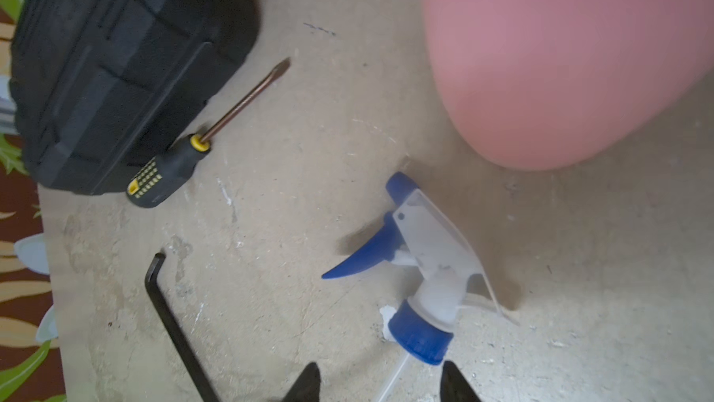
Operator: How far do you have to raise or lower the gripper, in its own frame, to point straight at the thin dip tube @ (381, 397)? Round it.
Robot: down by 7cm
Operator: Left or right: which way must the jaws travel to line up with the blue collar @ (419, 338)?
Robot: right
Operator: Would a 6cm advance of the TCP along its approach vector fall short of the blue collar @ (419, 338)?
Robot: no
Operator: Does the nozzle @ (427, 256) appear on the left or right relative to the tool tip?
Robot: right
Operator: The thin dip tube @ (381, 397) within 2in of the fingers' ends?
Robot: no
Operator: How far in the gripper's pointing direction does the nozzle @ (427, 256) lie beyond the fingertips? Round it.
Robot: 5cm
